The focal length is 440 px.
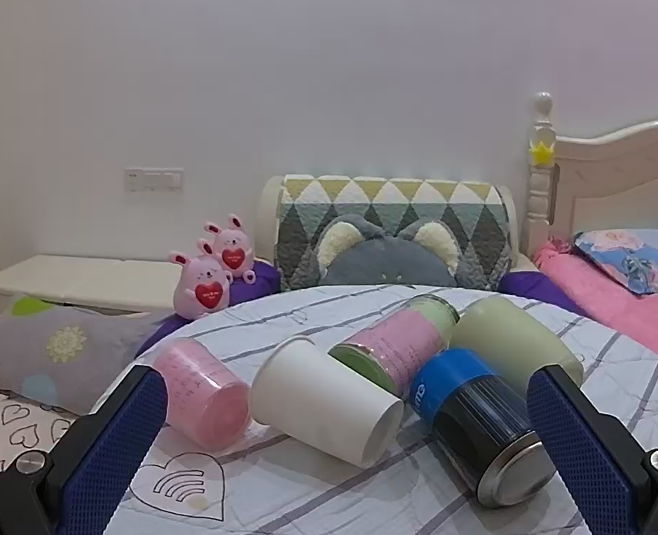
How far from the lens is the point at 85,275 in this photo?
1372 mm

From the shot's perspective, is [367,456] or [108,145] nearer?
[367,456]

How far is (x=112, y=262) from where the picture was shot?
1509mm

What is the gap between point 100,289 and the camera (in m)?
1.257

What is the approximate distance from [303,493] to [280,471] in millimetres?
26

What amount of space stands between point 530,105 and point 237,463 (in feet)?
4.426

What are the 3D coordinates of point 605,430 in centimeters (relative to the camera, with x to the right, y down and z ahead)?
(5.8, 3.6, 7.5)

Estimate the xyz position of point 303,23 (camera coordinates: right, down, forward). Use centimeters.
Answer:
(-8.5, -76.6, 122.4)

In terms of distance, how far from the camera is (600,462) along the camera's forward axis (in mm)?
69

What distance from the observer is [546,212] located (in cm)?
129.0

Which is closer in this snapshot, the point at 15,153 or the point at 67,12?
the point at 67,12

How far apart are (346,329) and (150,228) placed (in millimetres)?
1235

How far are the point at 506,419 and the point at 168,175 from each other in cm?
142.9

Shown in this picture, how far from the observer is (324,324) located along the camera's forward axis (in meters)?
0.495

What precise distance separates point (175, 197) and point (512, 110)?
116.7cm

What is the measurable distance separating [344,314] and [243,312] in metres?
0.121

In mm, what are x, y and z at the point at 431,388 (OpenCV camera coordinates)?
(70, 84, 290)

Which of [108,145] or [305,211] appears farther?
[108,145]

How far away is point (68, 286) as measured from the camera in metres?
1.268

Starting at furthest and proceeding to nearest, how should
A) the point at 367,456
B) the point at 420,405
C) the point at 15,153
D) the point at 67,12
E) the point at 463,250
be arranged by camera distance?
1. the point at 15,153
2. the point at 67,12
3. the point at 463,250
4. the point at 420,405
5. the point at 367,456

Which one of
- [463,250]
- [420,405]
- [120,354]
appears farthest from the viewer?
[463,250]

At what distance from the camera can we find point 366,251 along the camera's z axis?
107.9 cm

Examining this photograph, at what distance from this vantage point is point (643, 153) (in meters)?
1.189
